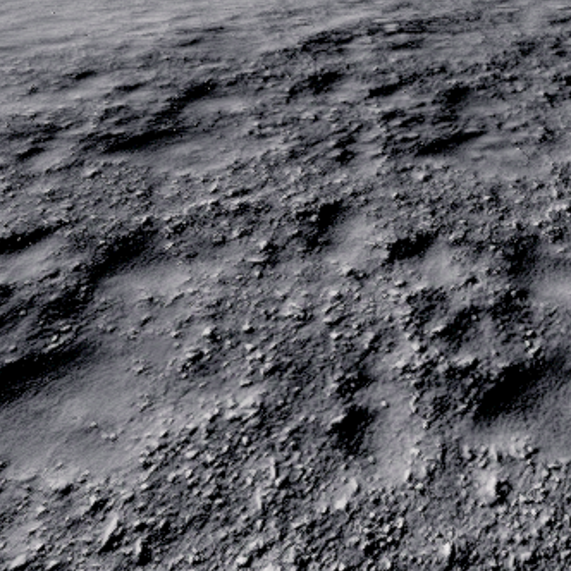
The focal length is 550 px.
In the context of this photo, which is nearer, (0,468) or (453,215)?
(0,468)

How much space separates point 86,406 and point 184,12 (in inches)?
426

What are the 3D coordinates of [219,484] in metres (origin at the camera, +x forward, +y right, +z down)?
(3.84, -0.44, 1.37)

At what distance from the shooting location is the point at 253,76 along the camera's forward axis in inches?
370

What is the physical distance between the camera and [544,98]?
8442mm

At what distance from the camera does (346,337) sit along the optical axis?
4.80 m

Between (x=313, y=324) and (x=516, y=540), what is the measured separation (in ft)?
7.69

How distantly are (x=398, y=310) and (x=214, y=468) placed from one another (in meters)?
2.17

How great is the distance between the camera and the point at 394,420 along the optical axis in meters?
4.14

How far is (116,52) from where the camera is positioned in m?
10.5

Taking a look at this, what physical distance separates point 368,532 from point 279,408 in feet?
3.78

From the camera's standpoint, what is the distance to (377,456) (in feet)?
12.9

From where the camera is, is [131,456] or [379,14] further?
[379,14]

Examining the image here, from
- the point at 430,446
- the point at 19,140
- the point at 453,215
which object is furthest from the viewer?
the point at 19,140

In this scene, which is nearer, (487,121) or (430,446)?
(430,446)

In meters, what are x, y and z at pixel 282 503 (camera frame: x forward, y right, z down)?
(3.71, 0.00, 1.46)

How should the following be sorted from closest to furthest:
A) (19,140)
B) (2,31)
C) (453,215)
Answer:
(453,215) → (19,140) → (2,31)

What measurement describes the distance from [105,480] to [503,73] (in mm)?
8914

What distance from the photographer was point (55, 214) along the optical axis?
6.42 metres

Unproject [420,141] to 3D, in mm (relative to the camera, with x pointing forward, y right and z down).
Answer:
(7463, 1891, -1978)

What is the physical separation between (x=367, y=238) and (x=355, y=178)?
4.09ft

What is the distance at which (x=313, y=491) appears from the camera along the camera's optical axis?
3.76 meters

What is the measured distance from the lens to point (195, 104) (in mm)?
8600
